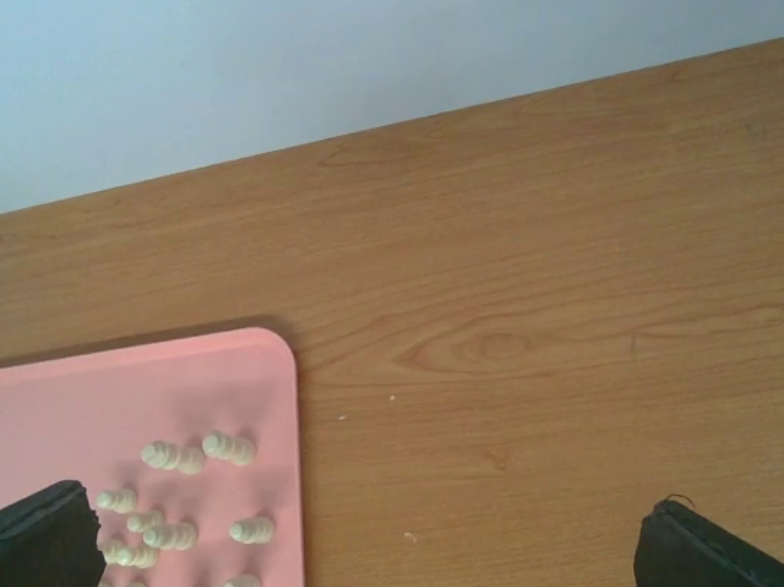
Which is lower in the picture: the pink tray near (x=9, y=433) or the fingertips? the fingertips
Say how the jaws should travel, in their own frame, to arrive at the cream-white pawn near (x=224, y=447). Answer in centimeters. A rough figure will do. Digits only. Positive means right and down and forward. (-10, 16, 22)
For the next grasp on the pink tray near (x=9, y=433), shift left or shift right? left
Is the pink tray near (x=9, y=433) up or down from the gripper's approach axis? down
